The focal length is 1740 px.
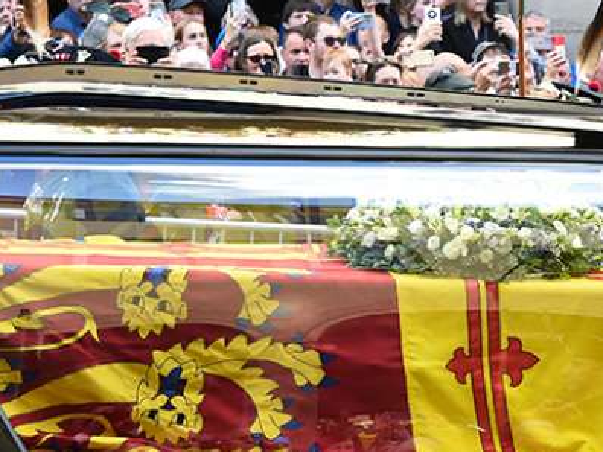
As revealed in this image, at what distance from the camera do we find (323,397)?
138 inches

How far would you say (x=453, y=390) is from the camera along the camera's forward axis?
3538 mm

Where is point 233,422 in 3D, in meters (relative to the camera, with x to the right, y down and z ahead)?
(-0.14, 0.39, 3.48)

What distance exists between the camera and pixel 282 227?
11.9 feet

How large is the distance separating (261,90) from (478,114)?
489 mm

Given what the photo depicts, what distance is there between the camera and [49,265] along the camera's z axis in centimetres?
356

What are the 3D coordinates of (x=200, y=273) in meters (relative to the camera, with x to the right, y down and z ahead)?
(-0.21, 0.10, 3.55)

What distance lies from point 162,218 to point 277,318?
33 cm

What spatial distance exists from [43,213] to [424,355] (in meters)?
0.83

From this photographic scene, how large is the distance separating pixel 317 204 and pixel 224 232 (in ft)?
0.66

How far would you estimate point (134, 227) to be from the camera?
3601 millimetres

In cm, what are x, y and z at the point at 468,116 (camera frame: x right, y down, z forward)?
(35, -23, 367)

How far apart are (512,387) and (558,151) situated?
0.49 metres

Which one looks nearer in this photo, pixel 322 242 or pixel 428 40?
pixel 322 242

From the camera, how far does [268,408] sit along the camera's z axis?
3.51 metres

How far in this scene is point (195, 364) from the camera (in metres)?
3.50

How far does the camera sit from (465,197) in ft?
12.1

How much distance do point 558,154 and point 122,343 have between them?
97 centimetres

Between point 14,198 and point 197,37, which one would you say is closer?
point 14,198

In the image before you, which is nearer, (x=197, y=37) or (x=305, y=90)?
(x=305, y=90)

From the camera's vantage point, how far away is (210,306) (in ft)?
11.5
